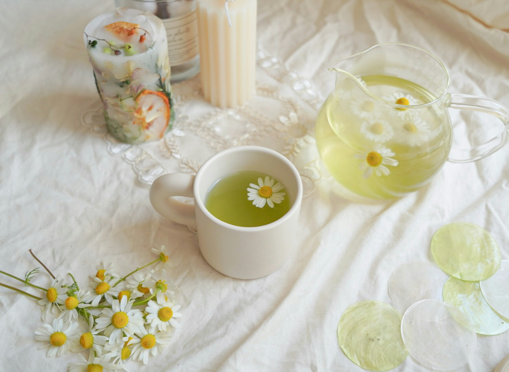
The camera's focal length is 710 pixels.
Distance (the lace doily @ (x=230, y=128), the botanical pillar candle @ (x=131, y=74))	12 centimeters
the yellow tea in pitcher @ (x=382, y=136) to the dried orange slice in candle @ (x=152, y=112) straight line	20 centimeters
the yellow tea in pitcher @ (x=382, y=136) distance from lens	57 centimeters
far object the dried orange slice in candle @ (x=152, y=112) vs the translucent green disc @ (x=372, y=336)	the dried orange slice in candle
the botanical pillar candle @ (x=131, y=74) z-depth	59 centimeters
